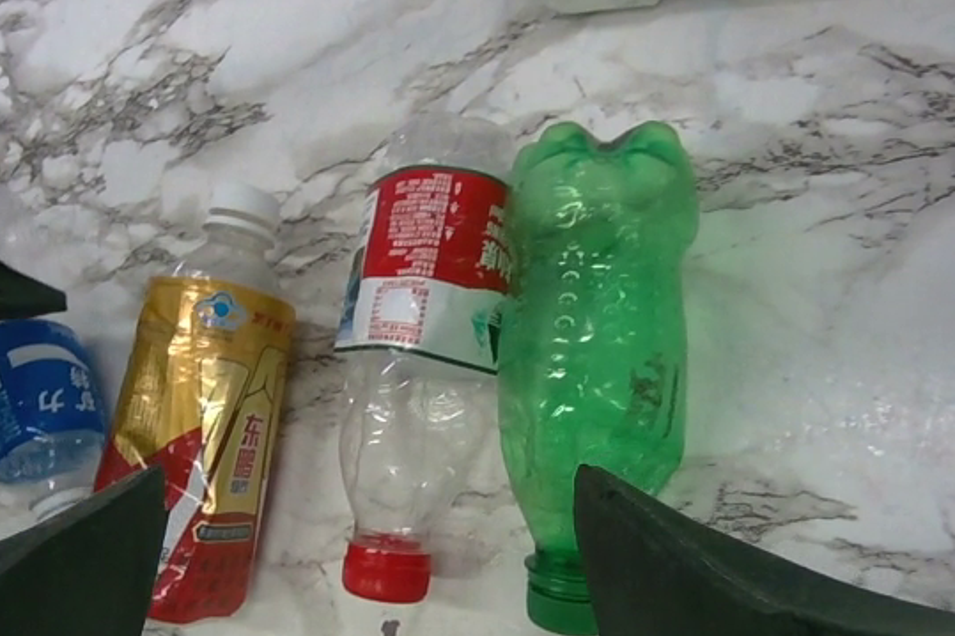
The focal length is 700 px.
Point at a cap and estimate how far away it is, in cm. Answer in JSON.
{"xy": [378, 574], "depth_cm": 24.3}
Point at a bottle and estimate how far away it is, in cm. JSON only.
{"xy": [603, 213], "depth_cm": 20.2}
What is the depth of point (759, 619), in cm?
7.1
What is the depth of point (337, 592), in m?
0.298
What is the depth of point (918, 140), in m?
0.220
